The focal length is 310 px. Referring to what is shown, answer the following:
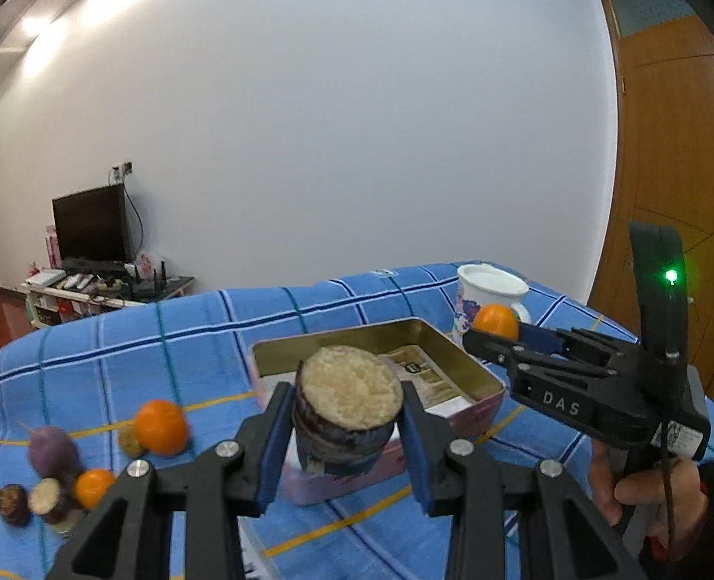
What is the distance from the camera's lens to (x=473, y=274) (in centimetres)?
40.3

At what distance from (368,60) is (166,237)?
52.23 inches

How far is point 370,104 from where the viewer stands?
1124mm

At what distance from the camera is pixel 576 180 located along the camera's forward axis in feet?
3.690

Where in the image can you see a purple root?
[52, 452]

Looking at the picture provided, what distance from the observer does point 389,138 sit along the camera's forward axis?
3.845 feet

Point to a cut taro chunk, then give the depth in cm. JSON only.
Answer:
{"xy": [346, 412], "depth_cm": 9.4}

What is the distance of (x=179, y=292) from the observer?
4.398 feet

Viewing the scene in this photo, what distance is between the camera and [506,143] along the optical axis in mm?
1122

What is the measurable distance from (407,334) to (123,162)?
1828mm

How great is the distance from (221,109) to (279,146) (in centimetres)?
37.2

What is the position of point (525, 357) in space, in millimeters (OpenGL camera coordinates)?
(96, -37, -152)

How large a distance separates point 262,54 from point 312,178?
682mm

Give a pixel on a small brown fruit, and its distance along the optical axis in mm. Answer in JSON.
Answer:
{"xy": [128, 439], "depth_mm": 176}

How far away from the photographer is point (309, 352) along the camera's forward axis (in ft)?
1.033

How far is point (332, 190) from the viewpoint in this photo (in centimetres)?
127.3

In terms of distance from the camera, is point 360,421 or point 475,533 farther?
point 360,421

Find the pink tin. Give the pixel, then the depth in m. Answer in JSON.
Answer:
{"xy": [454, 366], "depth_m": 0.316}

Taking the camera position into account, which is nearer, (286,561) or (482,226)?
(286,561)

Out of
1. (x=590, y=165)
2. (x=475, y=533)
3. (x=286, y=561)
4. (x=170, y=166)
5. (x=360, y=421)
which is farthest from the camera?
(x=170, y=166)

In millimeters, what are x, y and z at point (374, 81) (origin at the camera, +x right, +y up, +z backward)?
(80, 887, -1084)
